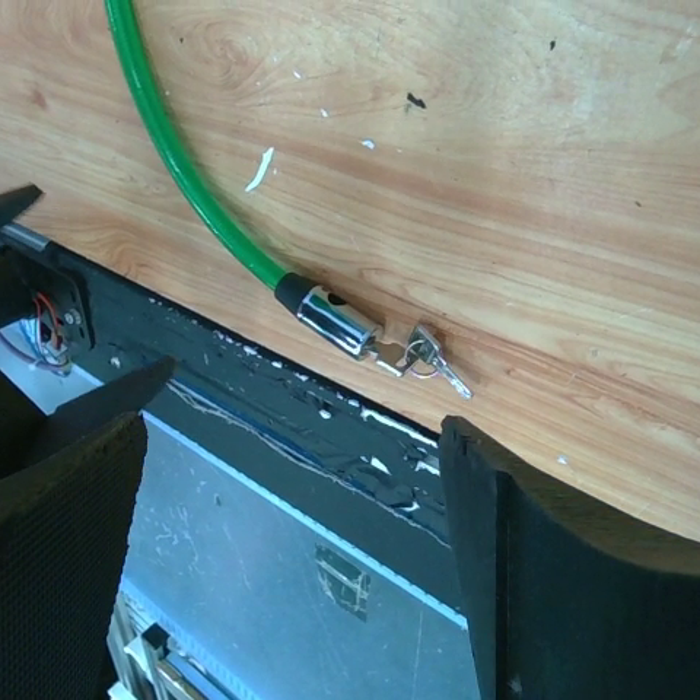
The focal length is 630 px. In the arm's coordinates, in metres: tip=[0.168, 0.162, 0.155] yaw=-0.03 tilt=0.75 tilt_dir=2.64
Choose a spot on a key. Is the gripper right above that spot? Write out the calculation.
Key: at (428, 355)
Where the gripper would land: (538, 249)
Gap right in the image ≈ -0.042 m
Gap up in the image ≈ -0.065 m
Image right, in the arm's axes = (cos(yaw), sin(yaw)) = (cos(-0.03), sin(-0.03)) = (1.000, -0.030)
Image up, in the arm's axes = (-sin(yaw), cos(yaw)) = (0.030, 1.000)
Move = gap right × image right + gap up × image up = -0.042 × (1.000, -0.030) + (-0.065) × (0.030, 1.000) = (-0.044, -0.064) m
Target = tip + move = (0.168, 0.162) + (-0.044, -0.064) = (0.124, 0.098) m
Distance to move = √((-0.044)² + (-0.064)²) = 0.078 m
Lined up (within 0.02 m)? 0.078 ≥ 0.02, so no
